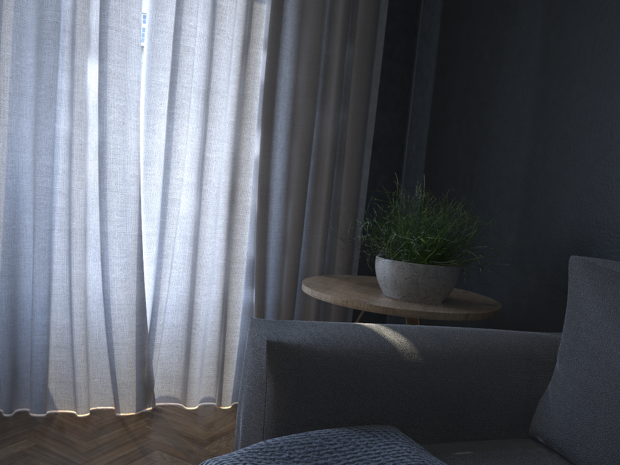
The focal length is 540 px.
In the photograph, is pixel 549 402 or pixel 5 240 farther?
pixel 5 240

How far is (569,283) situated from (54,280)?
167 cm

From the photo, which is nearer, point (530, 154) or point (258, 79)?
point (530, 154)

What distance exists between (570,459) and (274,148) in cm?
149

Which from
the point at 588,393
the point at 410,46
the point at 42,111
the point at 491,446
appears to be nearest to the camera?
the point at 588,393

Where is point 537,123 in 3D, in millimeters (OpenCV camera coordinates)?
(700, -361, 1652)

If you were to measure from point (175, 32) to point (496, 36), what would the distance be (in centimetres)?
115

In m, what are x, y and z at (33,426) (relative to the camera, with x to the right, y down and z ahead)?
(-0.94, 0.63, 1.83)

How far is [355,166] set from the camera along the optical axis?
86.8 inches

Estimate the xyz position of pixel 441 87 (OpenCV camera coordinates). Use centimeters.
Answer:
(55, -64, 222)

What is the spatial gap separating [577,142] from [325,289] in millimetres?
812

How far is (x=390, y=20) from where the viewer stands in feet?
7.91

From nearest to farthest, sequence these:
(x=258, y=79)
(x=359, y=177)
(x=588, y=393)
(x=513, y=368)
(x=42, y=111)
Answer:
(x=588, y=393) < (x=513, y=368) < (x=42, y=111) < (x=258, y=79) < (x=359, y=177)

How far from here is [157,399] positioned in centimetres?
211

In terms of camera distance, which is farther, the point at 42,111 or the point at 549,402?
the point at 42,111

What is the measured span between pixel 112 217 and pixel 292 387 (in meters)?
1.19

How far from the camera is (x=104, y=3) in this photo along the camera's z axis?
6.12 ft

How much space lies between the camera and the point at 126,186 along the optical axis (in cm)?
196

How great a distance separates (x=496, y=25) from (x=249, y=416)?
159 cm

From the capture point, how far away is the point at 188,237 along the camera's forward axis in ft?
6.84

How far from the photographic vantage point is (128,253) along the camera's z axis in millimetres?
1971

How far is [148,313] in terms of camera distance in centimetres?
207

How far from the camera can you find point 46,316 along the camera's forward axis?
74.8 inches
